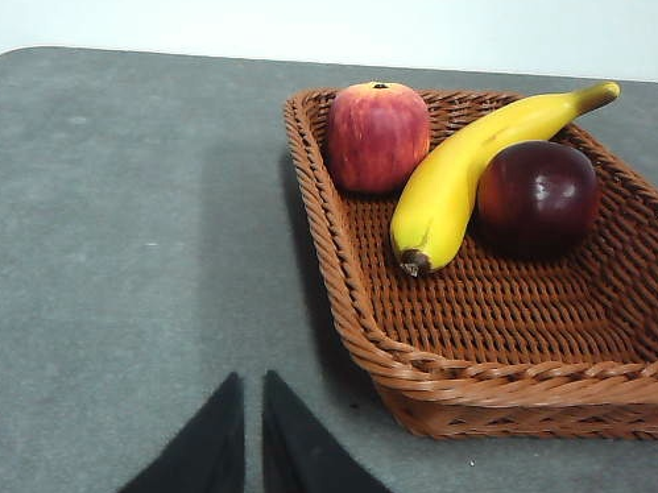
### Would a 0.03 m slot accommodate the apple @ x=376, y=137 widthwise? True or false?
False.

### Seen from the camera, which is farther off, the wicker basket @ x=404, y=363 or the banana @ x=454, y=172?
The banana.

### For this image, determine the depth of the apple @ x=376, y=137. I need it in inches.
14.7 in.

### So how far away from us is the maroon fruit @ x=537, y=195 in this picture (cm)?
32.5 cm.

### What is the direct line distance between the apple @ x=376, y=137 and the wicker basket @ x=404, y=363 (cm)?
19.7 cm.

